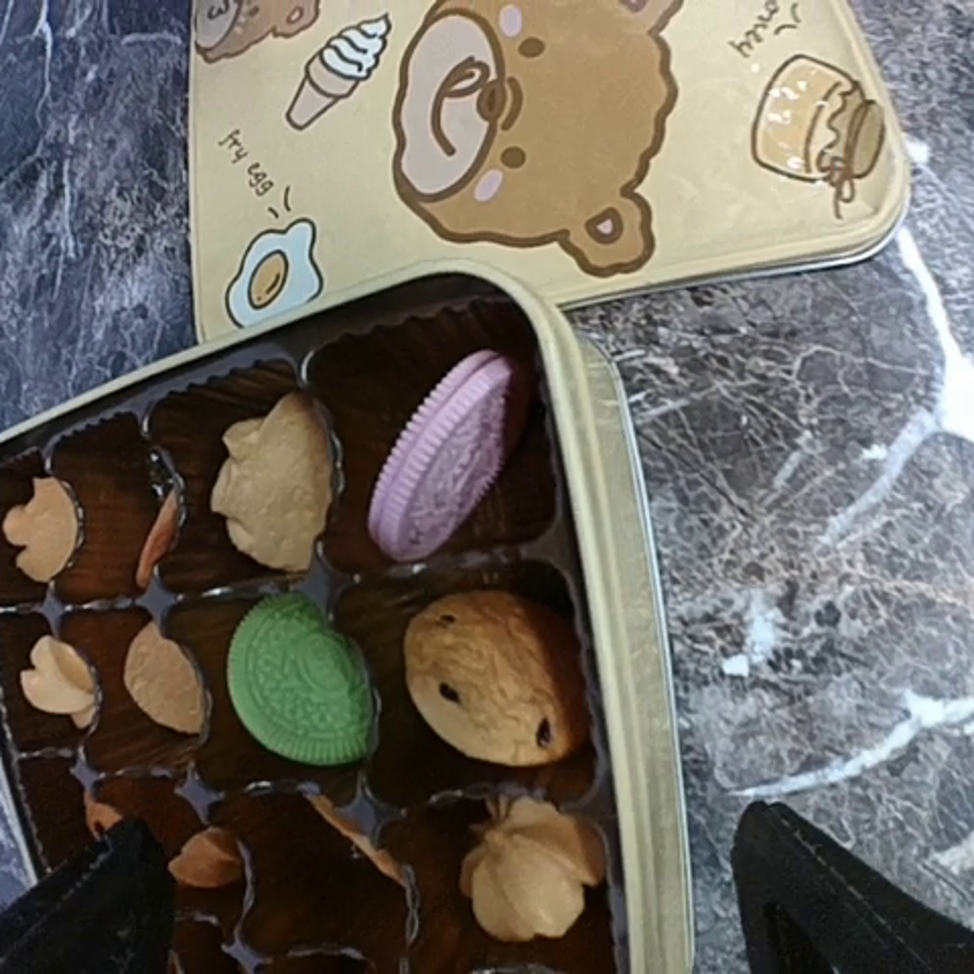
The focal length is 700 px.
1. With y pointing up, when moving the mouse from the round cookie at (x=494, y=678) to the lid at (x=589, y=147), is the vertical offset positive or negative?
positive
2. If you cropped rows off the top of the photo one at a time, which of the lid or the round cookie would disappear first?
the lid
